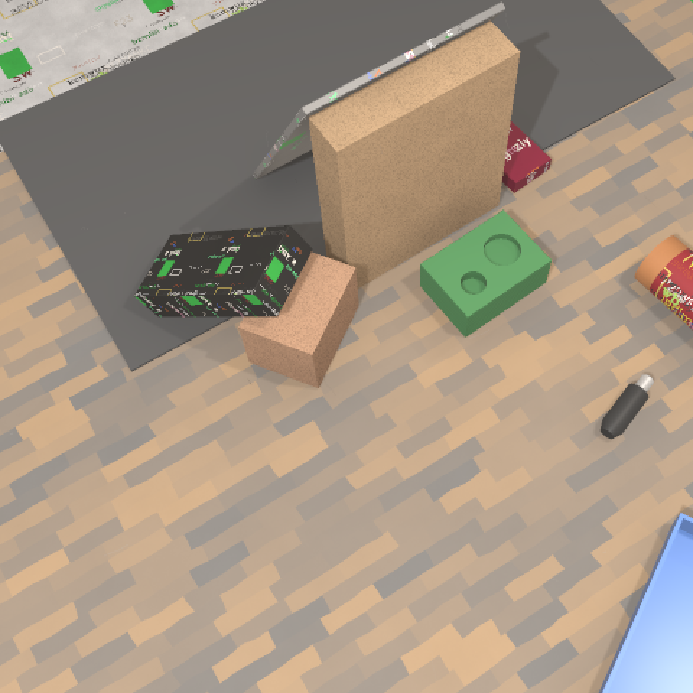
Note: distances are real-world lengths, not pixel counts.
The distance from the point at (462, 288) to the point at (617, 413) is 142 millimeters.
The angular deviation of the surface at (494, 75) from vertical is 1 degree.
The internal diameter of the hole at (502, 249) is 28 millimeters.
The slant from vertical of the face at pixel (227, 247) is 55 degrees.
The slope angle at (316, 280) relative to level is 0 degrees.
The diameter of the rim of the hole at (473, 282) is 19 millimeters.
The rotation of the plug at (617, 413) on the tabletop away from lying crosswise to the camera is 50 degrees.
